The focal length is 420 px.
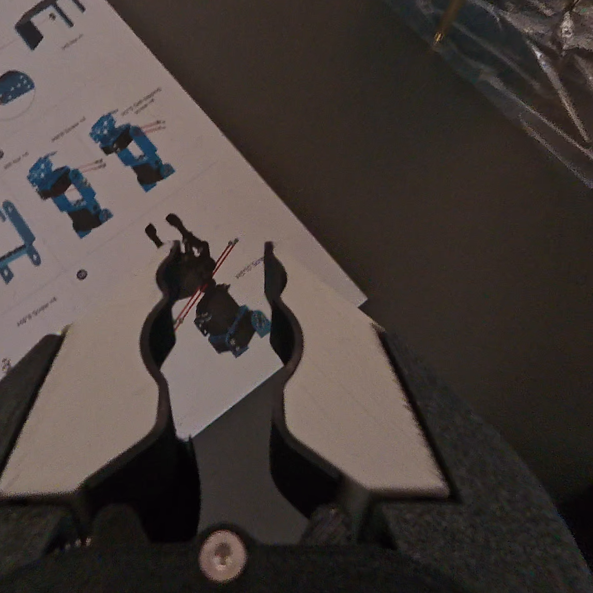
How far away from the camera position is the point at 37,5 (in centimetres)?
21.9

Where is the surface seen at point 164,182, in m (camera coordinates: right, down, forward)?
(-0.069, -0.059, 0.203)

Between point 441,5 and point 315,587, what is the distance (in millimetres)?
273

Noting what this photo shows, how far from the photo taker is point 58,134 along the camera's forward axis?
203mm

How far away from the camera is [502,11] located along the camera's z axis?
0.770ft

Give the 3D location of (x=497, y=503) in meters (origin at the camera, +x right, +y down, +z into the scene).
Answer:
(0.028, 0.030, 0.068)

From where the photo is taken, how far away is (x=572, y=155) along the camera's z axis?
0.220 meters

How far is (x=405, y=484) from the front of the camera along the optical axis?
68 millimetres

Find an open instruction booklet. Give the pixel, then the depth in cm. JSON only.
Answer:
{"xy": [1, 198], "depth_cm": 19.2}

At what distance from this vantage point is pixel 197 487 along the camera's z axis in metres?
0.176

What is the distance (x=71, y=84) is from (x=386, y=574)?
0.843 feet

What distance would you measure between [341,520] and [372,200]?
0.557 feet

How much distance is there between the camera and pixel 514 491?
0.230 feet

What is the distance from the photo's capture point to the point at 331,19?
0.753 ft
